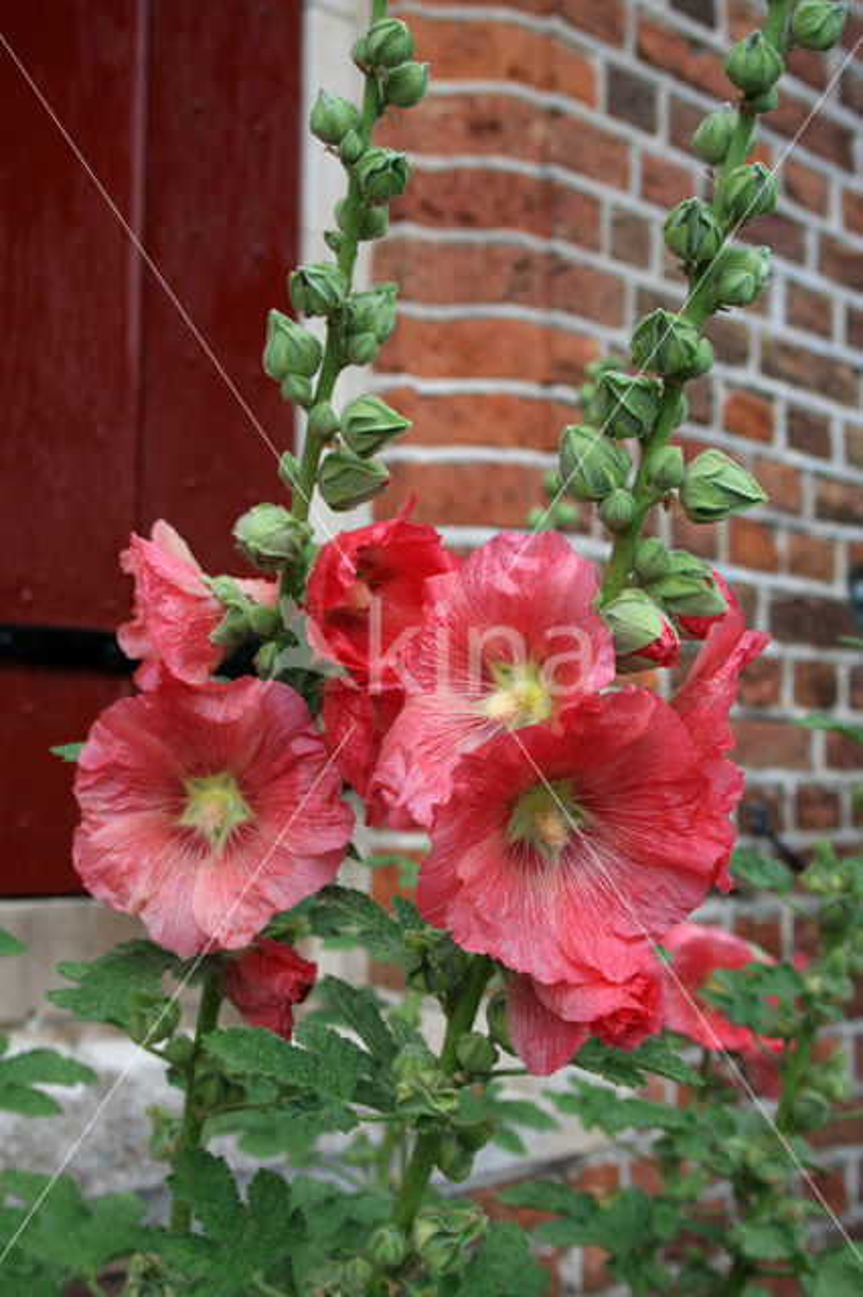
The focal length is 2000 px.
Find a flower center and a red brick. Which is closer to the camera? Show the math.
Flower center: pixel (213, 807), depth ~ 72.6 cm
Red brick: pixel (489, 351), depth ~ 137.9 cm
Depths: 72.6 < 137.9
Answer: flower center
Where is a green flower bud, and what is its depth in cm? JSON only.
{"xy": [718, 489], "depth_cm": 70.6}
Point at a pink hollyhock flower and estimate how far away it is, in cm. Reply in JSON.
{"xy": [580, 840], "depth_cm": 67.7}
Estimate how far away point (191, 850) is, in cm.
72.0
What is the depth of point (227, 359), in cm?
134.6
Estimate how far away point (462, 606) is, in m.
0.677
